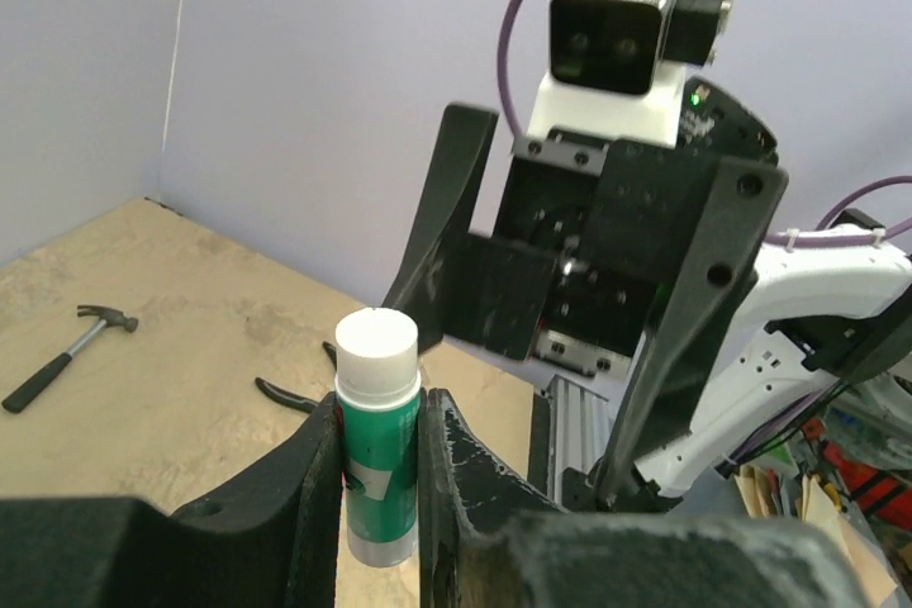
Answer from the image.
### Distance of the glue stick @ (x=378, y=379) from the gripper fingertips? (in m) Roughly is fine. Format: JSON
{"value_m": 0.03}

